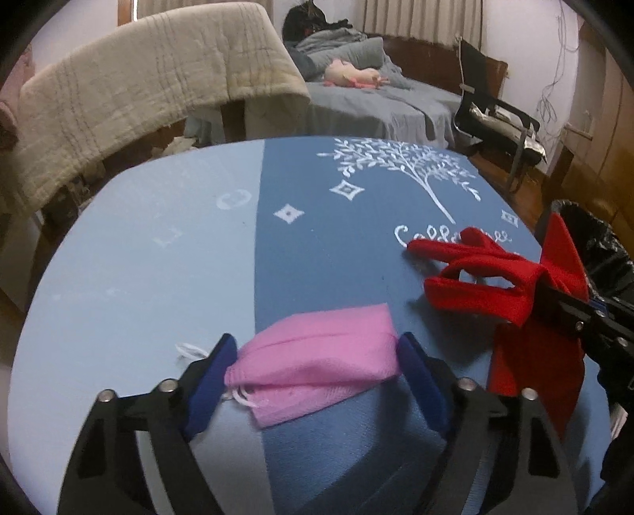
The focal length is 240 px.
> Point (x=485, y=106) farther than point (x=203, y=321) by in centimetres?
87.6 centimetres.
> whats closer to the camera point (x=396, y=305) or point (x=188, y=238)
Point (x=396, y=305).
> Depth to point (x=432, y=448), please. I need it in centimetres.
8.6 centimetres.
